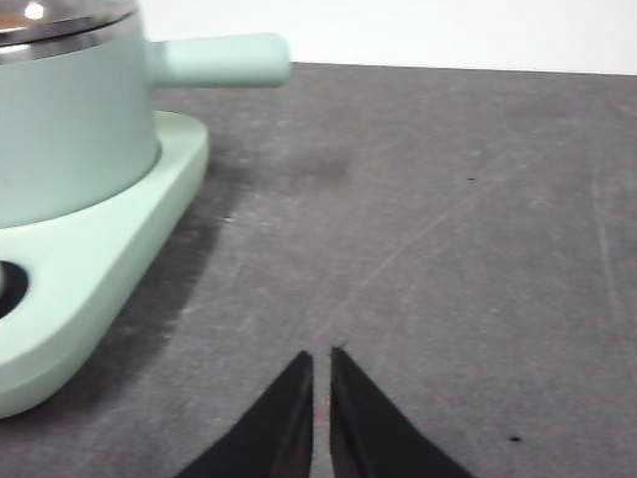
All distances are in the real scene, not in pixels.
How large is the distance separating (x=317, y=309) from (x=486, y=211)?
6.43 inches

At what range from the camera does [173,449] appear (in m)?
0.24

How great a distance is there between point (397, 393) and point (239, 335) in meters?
0.09

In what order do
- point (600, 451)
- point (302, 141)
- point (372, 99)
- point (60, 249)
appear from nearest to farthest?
point (600, 451) < point (60, 249) < point (302, 141) < point (372, 99)

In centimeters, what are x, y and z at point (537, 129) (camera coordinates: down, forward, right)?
(-10.3, 52.5, 20.7)

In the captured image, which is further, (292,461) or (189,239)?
(189,239)

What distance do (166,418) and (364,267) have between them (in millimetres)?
148

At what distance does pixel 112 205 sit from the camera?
29.7cm

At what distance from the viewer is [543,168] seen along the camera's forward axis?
0.46 m

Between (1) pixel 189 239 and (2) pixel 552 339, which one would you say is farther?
(1) pixel 189 239

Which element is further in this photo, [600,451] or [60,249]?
[60,249]

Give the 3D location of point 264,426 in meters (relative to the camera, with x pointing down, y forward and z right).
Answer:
(0.030, 0.088, -0.009)

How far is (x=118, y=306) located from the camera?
0.27 meters

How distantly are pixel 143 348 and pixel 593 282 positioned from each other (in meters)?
0.26

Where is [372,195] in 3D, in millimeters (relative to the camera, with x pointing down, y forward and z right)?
(-33, 421, 41)

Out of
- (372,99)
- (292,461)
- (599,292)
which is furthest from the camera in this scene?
(372,99)

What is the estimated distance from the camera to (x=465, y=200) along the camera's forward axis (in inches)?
16.33

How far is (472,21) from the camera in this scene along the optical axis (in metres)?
0.65

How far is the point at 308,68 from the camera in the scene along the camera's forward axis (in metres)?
0.68

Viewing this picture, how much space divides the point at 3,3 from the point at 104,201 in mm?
103

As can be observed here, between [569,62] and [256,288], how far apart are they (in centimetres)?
52.8

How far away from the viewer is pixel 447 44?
66.8 centimetres

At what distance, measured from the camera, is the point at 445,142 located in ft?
1.65
